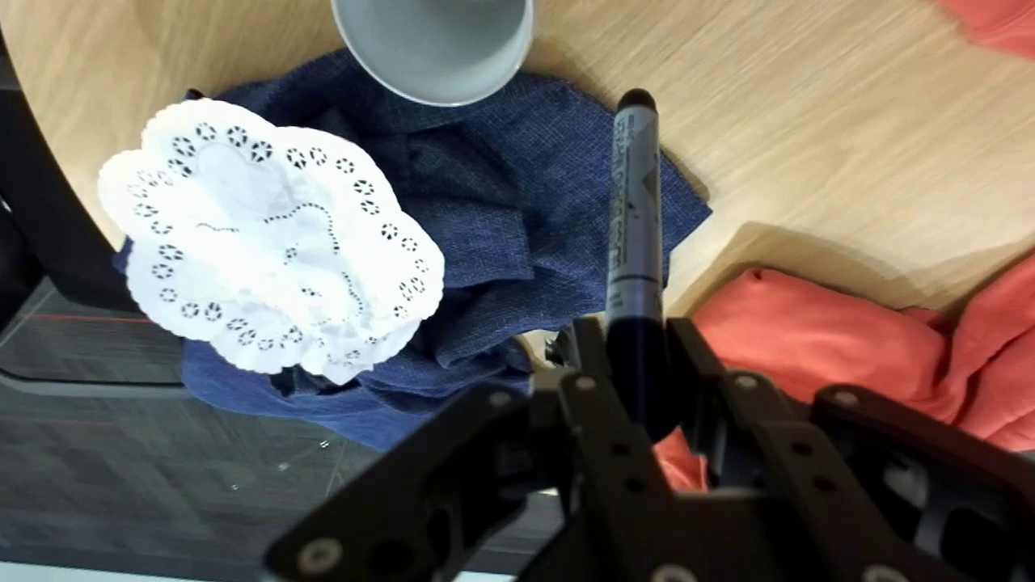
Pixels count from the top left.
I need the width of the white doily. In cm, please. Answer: Approx. 23.8 cm
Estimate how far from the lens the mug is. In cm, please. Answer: Approx. 30.1 cm
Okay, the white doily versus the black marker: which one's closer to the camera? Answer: The black marker
